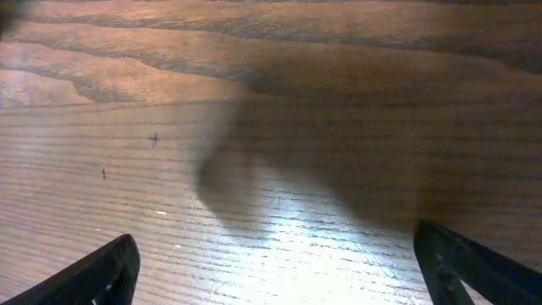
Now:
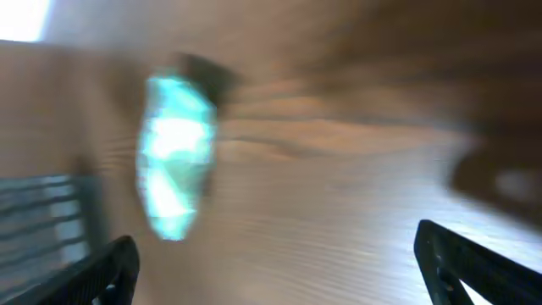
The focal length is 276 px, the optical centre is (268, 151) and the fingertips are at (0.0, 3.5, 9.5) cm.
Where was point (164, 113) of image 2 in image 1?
out of view
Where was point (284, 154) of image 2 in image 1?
[81, 95]
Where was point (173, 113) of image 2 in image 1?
out of view
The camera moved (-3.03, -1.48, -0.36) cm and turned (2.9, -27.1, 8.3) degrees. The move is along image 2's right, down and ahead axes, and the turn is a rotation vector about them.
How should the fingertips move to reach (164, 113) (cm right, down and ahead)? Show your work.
Match in image 1: out of view, so can't triangulate
Estimated depth ~ 19.1 cm
Right of the camera = (x - centre x) * depth / focal length = (164 - 268) * 19.1 / 276 = -7.2 cm
Down from the camera = (y - centre y) * depth / focal length = (113 - 151) * 19.1 / 276 = -2.6 cm
Offset = (right, down, depth) - fingertips = (-7.2, -2.6, 19.1) - (0.0, 3.5, 9.5) = (-7.2, -6.1, 9.6) cm
Between the fingers? no
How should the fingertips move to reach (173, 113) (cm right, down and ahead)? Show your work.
Match in image 1: out of view, so can't triangulate
Estimated depth ~ 18.7 cm
Right of the camera = (x - centre x) * depth / focal length = (173 - 268) * 18.7 / 276 = -6.4 cm
Down from the camera = (y - centre y) * depth / focal length = (113 - 151) * 18.7 / 276 = -2.6 cm
Offset = (right, down, depth) - fingertips = (-6.4, -2.6, 18.7) - (0.0, 3.5, 9.5) = (-6.4, -6.1, 9.2) cm
Between the fingers? no
